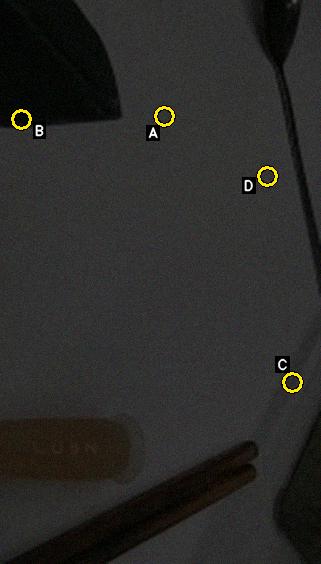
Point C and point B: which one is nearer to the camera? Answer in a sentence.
Point B is closer.
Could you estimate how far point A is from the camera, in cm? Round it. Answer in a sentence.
The depth is 22cm.
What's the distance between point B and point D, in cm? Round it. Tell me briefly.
approx 19cm
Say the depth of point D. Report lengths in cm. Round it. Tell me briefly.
26cm, roughly.
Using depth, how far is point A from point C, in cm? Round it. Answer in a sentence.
It's about 13cm.
